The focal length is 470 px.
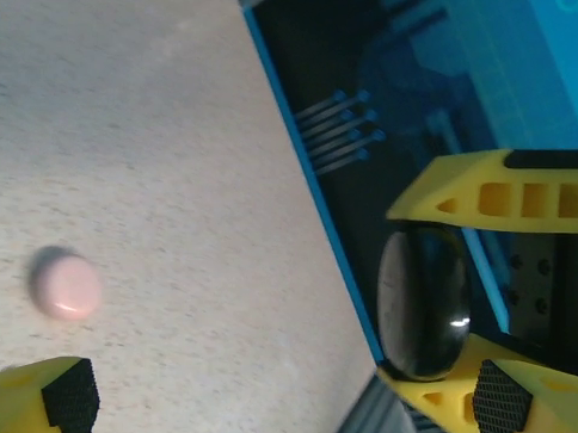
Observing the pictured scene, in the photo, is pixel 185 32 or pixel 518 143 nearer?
pixel 185 32

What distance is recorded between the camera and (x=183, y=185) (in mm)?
507

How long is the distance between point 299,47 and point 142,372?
2.131 feet

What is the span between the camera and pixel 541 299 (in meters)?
0.194

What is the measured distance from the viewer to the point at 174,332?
16.71 inches

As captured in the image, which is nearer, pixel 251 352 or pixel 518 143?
pixel 251 352

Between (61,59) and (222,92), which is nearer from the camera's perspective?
(61,59)

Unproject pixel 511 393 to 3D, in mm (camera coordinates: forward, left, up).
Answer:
(79, -37, -30)

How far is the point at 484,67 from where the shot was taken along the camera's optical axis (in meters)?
0.714

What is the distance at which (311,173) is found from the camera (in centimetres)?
83.5

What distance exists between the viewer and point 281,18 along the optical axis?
0.847 meters

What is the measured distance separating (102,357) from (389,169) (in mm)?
577

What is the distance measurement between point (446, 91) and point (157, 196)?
0.505m

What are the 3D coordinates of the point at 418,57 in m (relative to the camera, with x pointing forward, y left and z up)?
(0.753, -0.210, 0.258)

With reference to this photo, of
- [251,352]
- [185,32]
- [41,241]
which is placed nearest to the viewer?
[41,241]

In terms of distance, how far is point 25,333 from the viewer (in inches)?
12.12

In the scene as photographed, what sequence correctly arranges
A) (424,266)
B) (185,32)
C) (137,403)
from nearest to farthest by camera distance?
(424,266) → (137,403) → (185,32)

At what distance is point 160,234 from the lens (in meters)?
0.450

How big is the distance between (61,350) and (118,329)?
0.053 m

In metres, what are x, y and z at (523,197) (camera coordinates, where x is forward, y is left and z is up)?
(0.146, -0.073, 0.006)

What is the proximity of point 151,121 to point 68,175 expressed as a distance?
0.138 metres

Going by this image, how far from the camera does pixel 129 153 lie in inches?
17.81

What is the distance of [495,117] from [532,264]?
0.588 m
